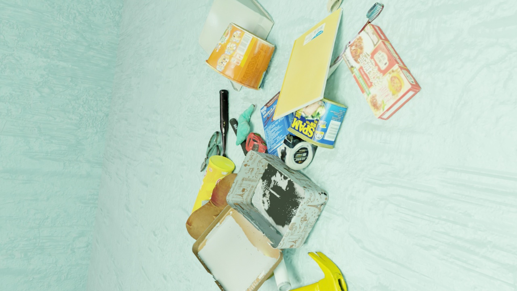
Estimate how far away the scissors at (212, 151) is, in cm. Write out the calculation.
Edge pixels: (216, 131), (203, 170)
Real size across the view: about 12.6 cm
Apparent size = sqrt((216 - 203)^2 + (170 - 131)^2) = 41 px
Focal length: about 370 px
Depth = focal length * real size / apparent size = 370 * 12.6 / 41 = 113.7 cm
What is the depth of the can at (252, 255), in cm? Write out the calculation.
Edge pixels: (249, 223), (249, 287)
Real size across the view: about 14.2 cm
Apparent size = 287 - 223 = 64 px
Depth = focal length * real size / apparent size = 370 * 14.2 / 64 = 82.1 cm
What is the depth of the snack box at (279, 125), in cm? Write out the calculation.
Edge pixels: (269, 99), (278, 156)
Real size across the view: about 12.7 cm
Apparent size = sqrt((278 - 269)^2 + (156 - 99)^2) = 58 px
Depth = focal length * real size / apparent size = 370 * 12.7 / 58 = 81.0 cm
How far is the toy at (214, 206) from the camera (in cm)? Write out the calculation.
Edge pixels: (237, 174), (188, 232)
Real size across the view: about 18.2 cm
Apparent size = sqrt((237 - 188)^2 + (232 - 174)^2) = 76 px
Depth = focal length * real size / apparent size = 370 * 18.2 / 76 = 88.6 cm
